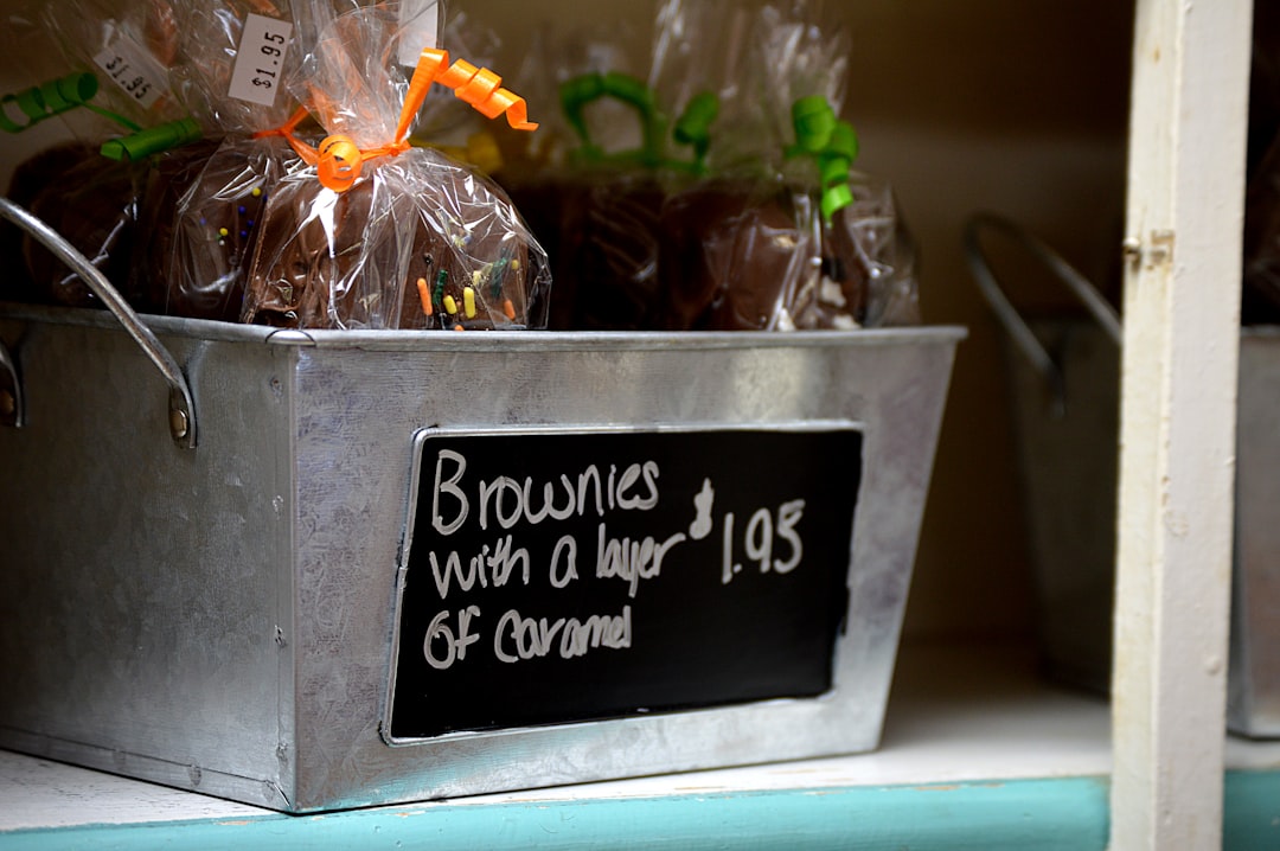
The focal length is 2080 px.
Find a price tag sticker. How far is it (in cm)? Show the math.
Pixel: (260, 61)
Edge pixels: (250, 101), (270, 18)
Size in pixels = sqrt((270 - 250)^2 + (101 - 18)^2) = 85 px
Actual size ≈ 2.4 cm
Depth = focal length * actual size / size in pixels = 2080 * 2.4 / 85 = 58.7 cm
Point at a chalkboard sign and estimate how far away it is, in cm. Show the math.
Pixel: (619, 573)
Edge pixels: (396, 619), (849, 530)
Size in pixels = sqrt((849 - 396)^2 + (619 - 530)^2) = 462 px
Actual size ≈ 13.6 cm
Depth = focal length * actual size / size in pixels = 2080 * 13.6 / 462 = 61.2 cm
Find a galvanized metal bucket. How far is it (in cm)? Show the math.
Pixel: (1064, 455)
Edge pixels: (1034, 237), (1094, 690)
Size in pixels = sqrt((1094 - 1034)^2 + (690 - 237)^2) = 457 px
Actual size ≈ 17.0 cm
Depth = focal length * actual size / size in pixels = 2080 * 17.0 / 457 = 77.4 cm
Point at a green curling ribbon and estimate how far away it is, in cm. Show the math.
Pixel: (648, 119)
Edge pixels: (561, 97), (709, 140)
Size in pixels = sqrt((709 - 561)^2 + (140 - 97)^2) = 154 px
Actual size ≈ 5.2 cm
Depth = focal length * actual size / size in pixels = 2080 * 5.2 / 154 = 70.2 cm
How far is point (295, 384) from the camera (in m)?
0.555
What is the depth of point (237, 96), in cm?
59.3
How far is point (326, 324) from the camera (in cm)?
57.1
